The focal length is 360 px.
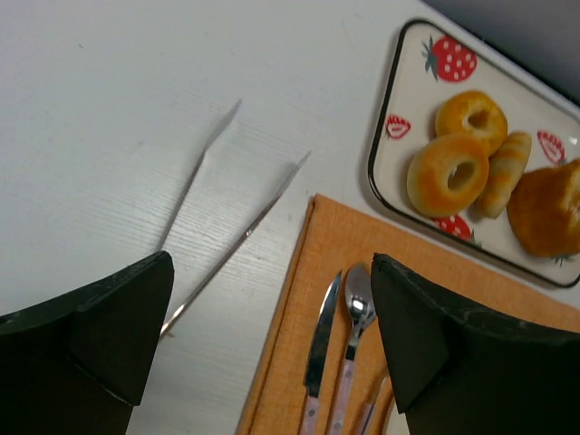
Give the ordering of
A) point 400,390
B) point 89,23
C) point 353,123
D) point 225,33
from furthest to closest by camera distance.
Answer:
point 353,123, point 225,33, point 89,23, point 400,390

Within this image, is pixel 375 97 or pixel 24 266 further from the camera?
pixel 375 97

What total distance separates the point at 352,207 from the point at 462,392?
316 millimetres

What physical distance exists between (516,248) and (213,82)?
0.423 metres

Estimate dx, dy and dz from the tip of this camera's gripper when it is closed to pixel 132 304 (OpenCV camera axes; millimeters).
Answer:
(-42, 9, -39)

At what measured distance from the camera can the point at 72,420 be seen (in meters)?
0.082

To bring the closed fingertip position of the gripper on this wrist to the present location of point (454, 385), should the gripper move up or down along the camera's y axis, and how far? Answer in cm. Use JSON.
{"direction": "down", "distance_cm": 1.8}

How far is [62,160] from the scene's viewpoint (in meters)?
0.290

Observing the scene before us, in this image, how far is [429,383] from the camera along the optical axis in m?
0.088

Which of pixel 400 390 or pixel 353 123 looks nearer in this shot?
pixel 400 390

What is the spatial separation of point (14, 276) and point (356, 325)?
29.2cm

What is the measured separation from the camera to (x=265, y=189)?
1.152 ft

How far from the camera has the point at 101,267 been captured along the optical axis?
28.7 centimetres

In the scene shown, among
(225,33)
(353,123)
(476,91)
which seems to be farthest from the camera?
(476,91)

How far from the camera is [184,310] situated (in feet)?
0.998

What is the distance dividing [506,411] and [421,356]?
3.1 centimetres

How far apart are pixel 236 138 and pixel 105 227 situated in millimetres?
145

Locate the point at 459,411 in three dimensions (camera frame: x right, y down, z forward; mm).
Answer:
(37, 40, 74)

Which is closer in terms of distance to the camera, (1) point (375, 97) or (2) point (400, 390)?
(2) point (400, 390)

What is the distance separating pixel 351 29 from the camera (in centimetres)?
42.3

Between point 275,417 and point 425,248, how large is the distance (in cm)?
23.2

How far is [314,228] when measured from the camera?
0.346 metres

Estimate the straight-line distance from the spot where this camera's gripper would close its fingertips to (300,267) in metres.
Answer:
0.188

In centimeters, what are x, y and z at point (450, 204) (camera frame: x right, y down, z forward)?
(18.1, -1.8, 38.3)

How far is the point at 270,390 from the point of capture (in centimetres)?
30.9

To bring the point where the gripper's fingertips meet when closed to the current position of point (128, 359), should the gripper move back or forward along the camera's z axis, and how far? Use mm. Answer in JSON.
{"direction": "back", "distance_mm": 41}

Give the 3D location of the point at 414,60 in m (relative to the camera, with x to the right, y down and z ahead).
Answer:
(0.167, -0.204, 0.449)
